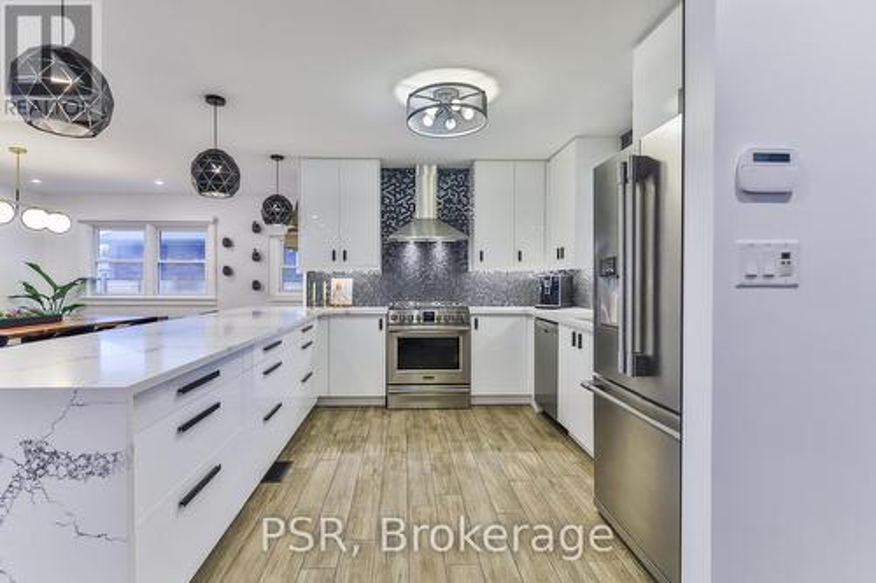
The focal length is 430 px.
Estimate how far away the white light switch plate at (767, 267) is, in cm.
109.5
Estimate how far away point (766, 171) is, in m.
1.088
